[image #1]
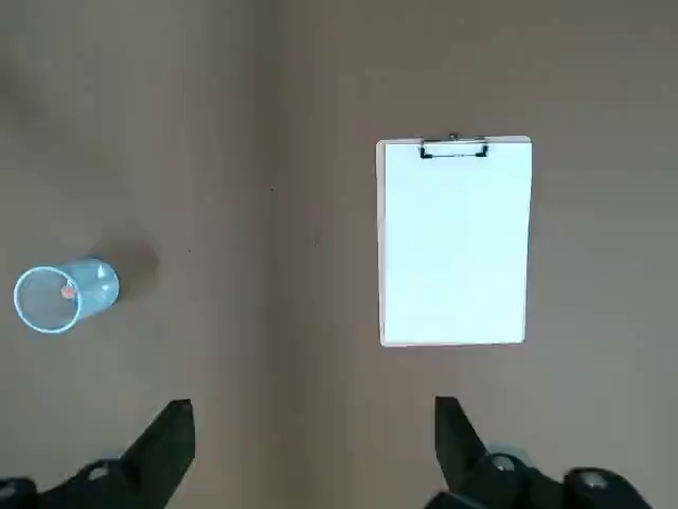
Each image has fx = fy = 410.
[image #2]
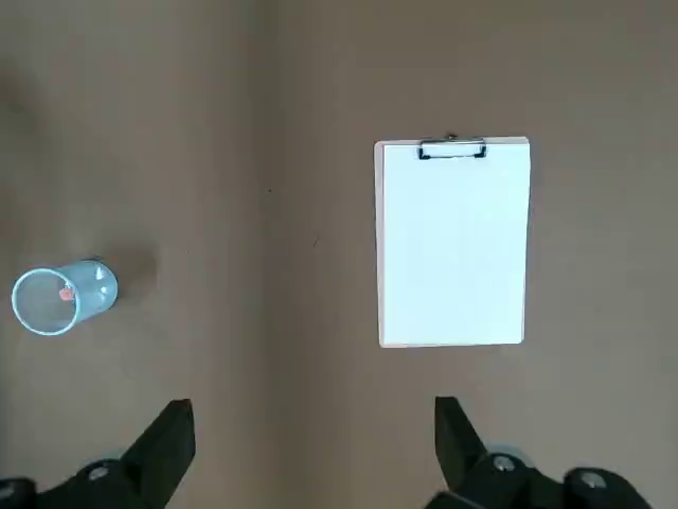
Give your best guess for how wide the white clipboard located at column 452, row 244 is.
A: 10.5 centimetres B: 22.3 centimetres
B
